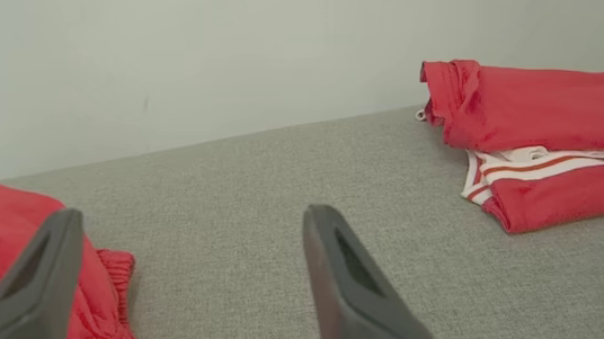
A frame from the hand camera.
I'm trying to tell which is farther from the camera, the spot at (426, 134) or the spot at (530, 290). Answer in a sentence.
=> That's the spot at (426, 134).
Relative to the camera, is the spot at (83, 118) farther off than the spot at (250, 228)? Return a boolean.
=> True
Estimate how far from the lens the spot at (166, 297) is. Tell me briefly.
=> 11.1 inches from the camera.
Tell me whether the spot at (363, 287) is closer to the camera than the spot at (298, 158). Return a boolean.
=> True
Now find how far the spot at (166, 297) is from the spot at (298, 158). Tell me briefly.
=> Approximately 6.8 inches.
